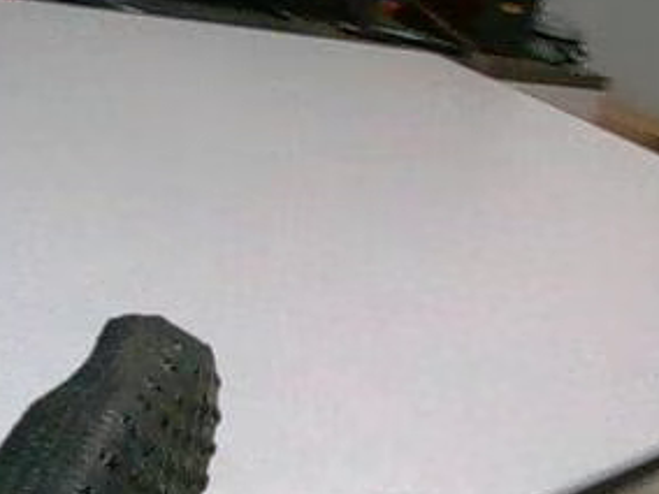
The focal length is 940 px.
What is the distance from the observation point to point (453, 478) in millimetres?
314

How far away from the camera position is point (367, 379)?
363 mm

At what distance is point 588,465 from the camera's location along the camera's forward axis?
343 millimetres

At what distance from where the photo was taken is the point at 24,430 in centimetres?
7.8

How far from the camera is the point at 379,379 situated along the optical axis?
36.5 centimetres

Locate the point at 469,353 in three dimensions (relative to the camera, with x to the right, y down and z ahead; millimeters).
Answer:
(61, 46, 406)

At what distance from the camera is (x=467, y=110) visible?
86.5 cm

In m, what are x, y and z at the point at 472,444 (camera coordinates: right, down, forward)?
(0.052, 0.071, 0.338)

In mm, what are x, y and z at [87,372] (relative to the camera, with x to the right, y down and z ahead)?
(-22, 11, 87)

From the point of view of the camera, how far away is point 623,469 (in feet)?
1.149

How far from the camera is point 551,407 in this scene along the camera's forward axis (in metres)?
0.378

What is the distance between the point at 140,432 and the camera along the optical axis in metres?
0.078
